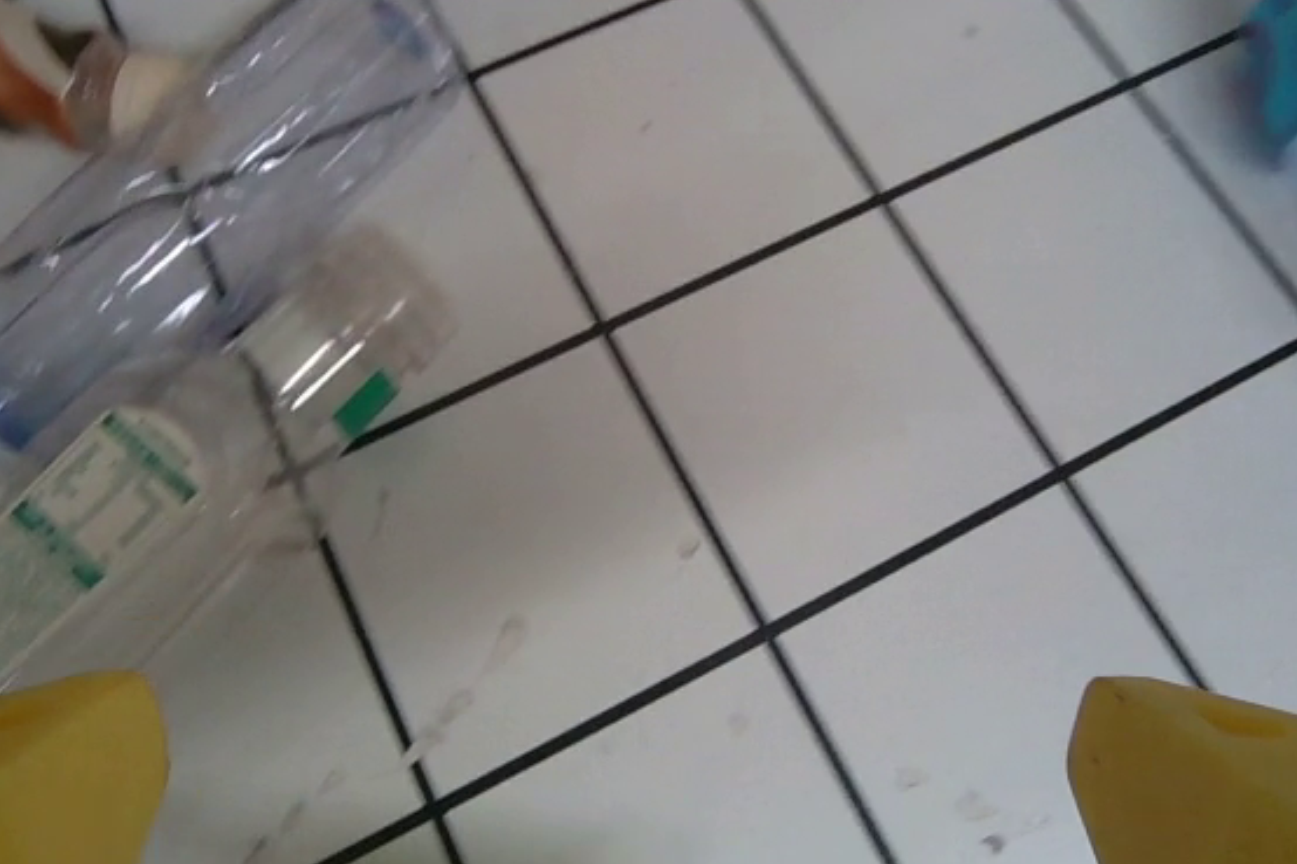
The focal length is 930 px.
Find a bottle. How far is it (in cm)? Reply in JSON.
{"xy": [132, 511], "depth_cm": 20.3}
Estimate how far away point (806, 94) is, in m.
0.31
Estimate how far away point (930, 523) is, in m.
0.26
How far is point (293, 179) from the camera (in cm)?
29.4
